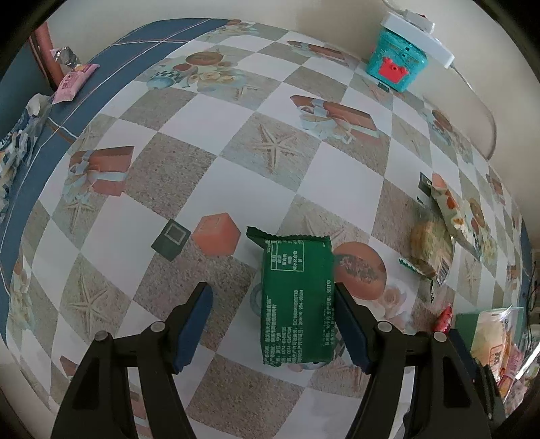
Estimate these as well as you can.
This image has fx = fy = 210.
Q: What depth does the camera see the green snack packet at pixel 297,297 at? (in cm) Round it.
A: 10 cm
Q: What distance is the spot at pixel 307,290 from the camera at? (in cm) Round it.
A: 10 cm
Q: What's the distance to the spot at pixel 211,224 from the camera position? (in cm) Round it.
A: 13 cm
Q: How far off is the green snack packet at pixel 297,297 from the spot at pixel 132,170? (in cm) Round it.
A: 16 cm
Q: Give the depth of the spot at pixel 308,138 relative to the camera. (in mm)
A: 164 mm
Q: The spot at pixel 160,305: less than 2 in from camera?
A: No
